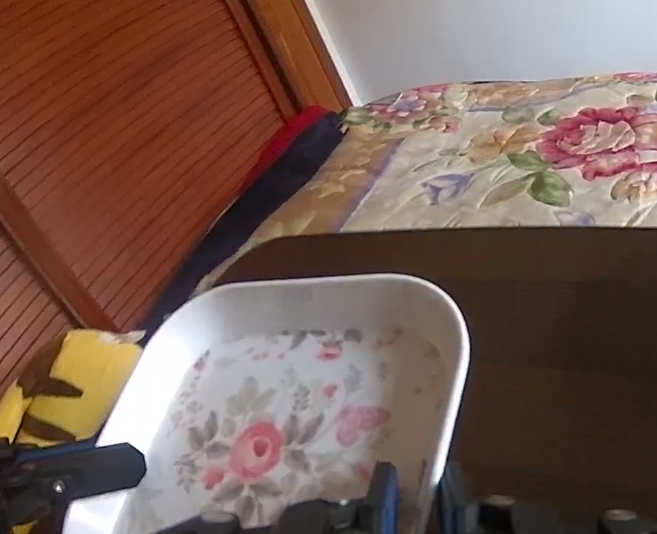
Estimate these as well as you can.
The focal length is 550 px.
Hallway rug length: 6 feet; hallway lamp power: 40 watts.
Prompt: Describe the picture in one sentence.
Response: A white tray with a floral pattern sits in front of a brown surface, with a flowery bedspread, reddish-brown slatted wood and a yellow item with dark stripes around it, and black gripper parts along the bottom edge.

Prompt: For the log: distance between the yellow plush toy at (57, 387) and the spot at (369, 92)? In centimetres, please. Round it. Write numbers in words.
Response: One hundred ninety centimetres

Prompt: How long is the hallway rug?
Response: 6 feet

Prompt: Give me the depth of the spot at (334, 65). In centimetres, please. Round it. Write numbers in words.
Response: Two hundred twenty centimetres

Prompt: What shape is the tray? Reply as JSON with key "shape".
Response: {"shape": "rounded rectangle"}

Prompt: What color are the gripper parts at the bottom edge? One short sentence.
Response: The gripper parts are mostly black.

